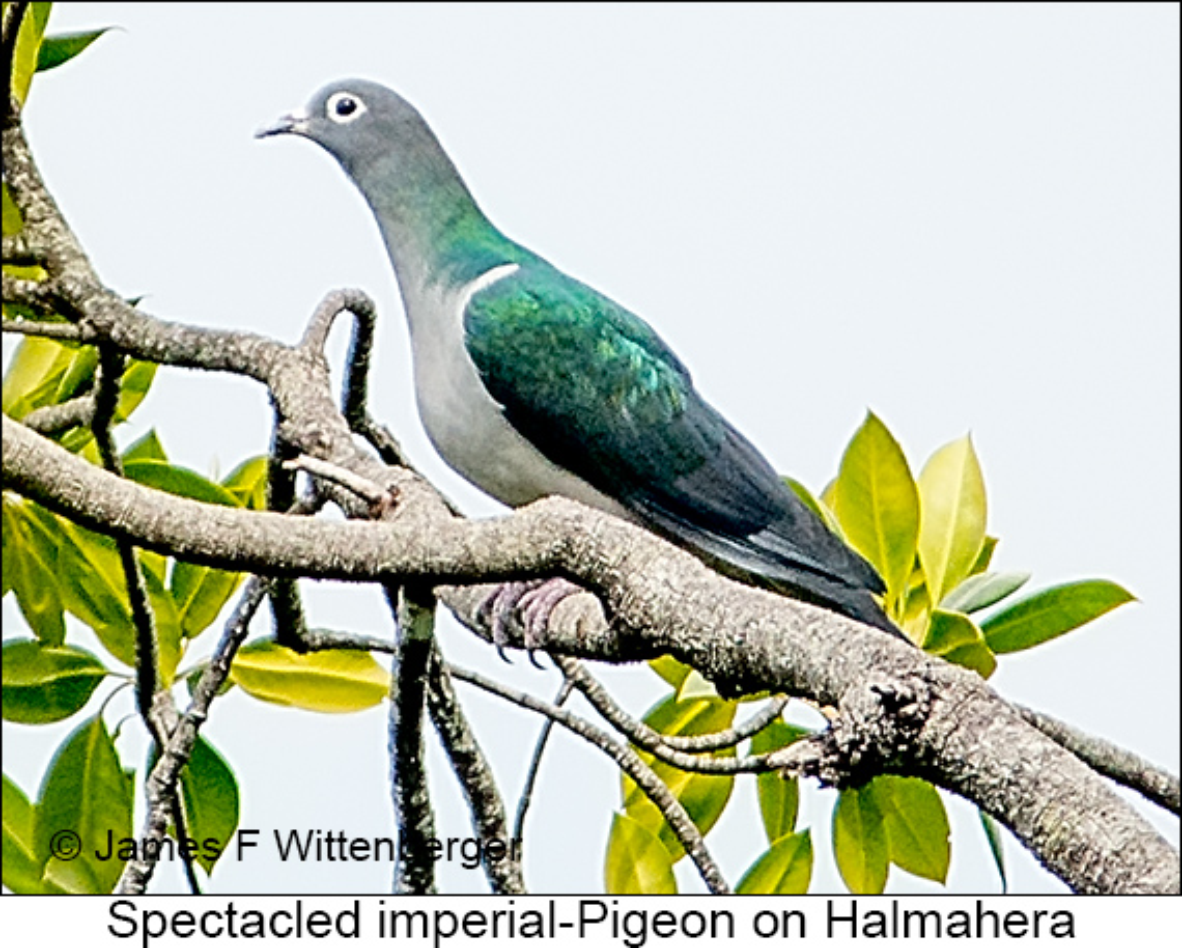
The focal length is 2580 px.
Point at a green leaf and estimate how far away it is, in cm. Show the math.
Position in the image: (880, 505)
Opposite edges: (867, 413), (896, 600)
Apparent span = √((896 - 867)² + (600 - 413)²) = 189 px
Real span ≈ 9.0 cm
Depth = focal length × real span / apparent span = 2580 × 9.0 / 189 = 122.9 cm
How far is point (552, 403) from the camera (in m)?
1.250
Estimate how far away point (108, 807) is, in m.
1.257
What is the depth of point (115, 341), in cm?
115.2
